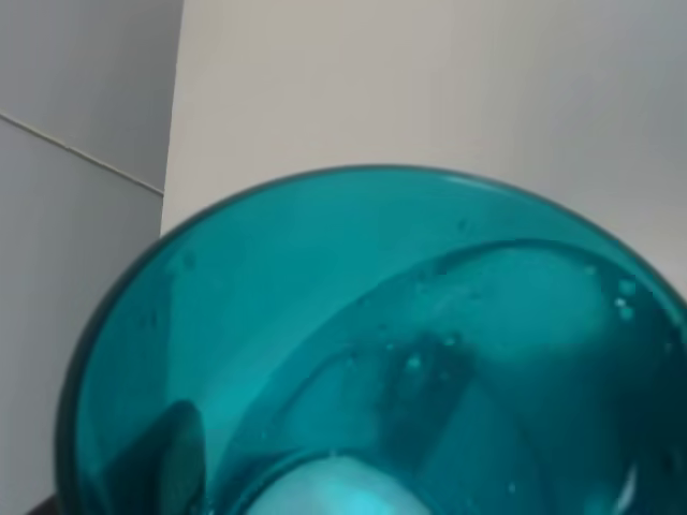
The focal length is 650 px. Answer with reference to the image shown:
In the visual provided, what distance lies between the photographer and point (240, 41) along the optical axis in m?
0.48

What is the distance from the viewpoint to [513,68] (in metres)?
0.30

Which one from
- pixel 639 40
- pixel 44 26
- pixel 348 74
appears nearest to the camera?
pixel 639 40

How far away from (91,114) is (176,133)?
9.0 centimetres

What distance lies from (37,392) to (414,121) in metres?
0.33

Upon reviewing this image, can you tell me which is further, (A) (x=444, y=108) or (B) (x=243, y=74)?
(B) (x=243, y=74)

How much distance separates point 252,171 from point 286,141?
0.03 metres

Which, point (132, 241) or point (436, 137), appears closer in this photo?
point (436, 137)

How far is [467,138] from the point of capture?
0.30m

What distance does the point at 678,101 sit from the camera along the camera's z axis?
0.24 metres

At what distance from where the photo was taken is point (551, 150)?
26.7cm

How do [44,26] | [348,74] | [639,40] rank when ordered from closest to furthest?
[639,40], [348,74], [44,26]

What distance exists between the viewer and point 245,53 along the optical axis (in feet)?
1.53

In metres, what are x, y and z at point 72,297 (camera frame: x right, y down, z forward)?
(-0.203, 0.033, 0.495)

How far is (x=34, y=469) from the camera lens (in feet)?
1.50

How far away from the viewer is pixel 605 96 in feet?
0.85

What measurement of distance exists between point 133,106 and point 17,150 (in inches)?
4.34

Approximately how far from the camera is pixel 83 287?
502mm

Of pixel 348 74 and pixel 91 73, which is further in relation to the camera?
pixel 91 73

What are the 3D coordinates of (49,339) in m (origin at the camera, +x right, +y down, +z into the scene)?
(-0.212, 0.062, 0.478)

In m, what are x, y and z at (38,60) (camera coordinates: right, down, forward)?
(-0.229, -0.146, 0.498)

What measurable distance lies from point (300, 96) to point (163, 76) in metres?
0.24

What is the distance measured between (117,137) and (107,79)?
49 millimetres
